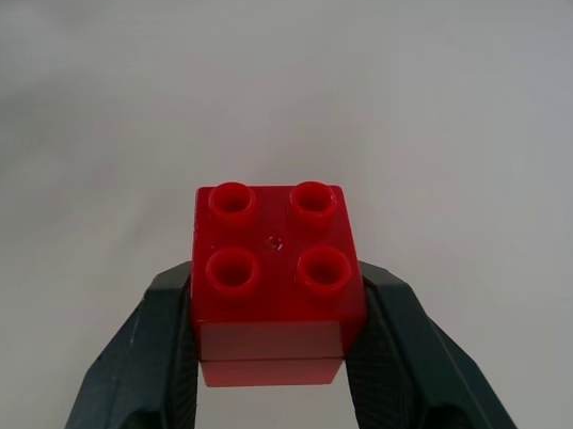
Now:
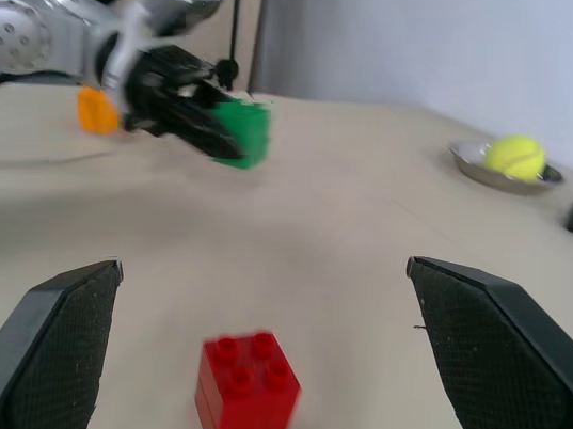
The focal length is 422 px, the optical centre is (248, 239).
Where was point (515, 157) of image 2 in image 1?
out of view
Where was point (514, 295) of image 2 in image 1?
on the gripper
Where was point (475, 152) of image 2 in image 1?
out of view
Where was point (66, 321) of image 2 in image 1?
on the gripper
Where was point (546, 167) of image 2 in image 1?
out of view
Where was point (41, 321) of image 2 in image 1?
on the gripper
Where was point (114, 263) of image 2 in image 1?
on the gripper
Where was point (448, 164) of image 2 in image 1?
out of view
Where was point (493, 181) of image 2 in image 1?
out of view
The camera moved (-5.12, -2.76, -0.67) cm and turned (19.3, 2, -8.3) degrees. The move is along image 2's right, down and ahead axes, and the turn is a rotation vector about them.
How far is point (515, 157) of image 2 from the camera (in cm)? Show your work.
Match in image 1: out of view, so can't triangulate
Depth by eye ~ 50.8 cm
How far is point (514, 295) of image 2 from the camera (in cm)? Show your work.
Match in image 1: it moves with the camera, so can't triangulate
Depth by eye ~ 7.3 cm
